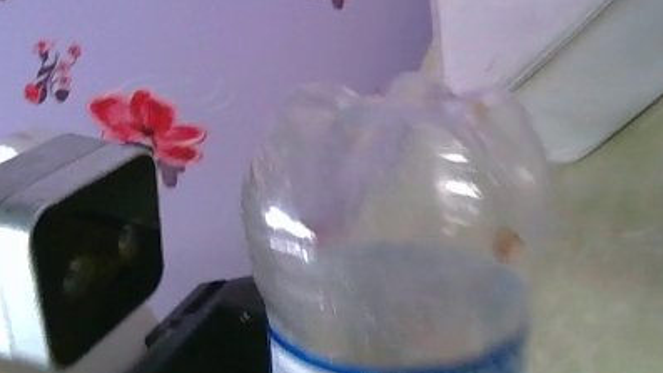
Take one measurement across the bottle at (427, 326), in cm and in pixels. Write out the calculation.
Physical size ≈ 5.3 cm
Edge pixels: (266, 304), (524, 340)
Size in the image = √((524 − 266)² + (340 − 304)²) = 260 px
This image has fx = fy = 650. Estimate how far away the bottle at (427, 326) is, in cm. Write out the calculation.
Distance from the camera = focal length × physical size ÷ size in the image = 650 × 5.3 ÷ 260 = 13.2 cm
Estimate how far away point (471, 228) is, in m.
0.13
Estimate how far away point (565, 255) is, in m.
0.42
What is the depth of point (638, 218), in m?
0.38
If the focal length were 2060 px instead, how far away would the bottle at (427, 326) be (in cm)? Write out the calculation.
Distance from the camera = focal length × physical size ÷ size in the image = 2060 × 5.3 ÷ 260 = 42.0 cm
